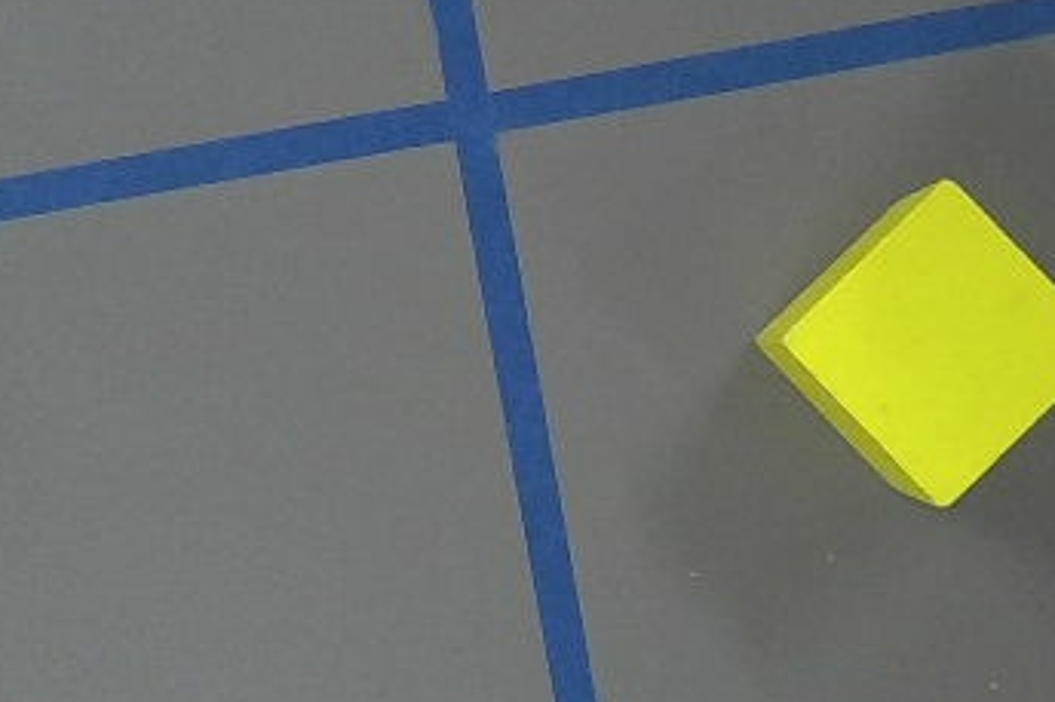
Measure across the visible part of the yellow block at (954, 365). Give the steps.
True size ≈ 5.2 cm
Edge pixels: (847, 253), (1021, 435)
Size in the image = √((1021 - 847)² + (435 - 253)²) = 252 px
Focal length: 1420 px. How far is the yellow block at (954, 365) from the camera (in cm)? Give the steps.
Distance from the camera = focal length × true size / size in the image = 1420 × 5.2 / 252 = 29.3 cm
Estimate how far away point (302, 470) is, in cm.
34.1
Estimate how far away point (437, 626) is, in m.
0.343
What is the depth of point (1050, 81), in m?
0.343
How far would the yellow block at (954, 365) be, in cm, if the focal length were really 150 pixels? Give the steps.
Distance from the camera = focal length × true size / size in the image = 150 × 5.2 / 252 = 3.1 cm
